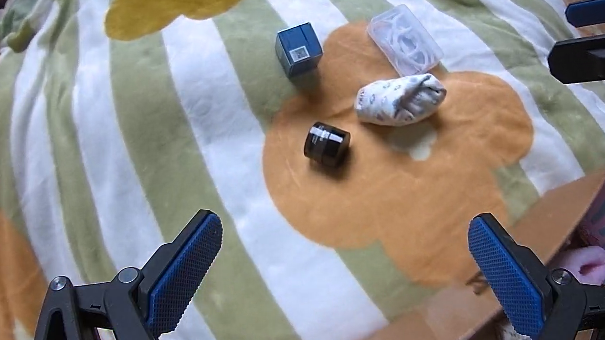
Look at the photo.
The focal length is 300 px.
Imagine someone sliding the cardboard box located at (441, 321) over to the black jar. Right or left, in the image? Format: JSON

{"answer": "left"}

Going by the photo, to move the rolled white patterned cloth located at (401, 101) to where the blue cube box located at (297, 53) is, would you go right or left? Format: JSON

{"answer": "left"}

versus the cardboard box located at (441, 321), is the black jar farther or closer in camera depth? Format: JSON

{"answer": "farther"}

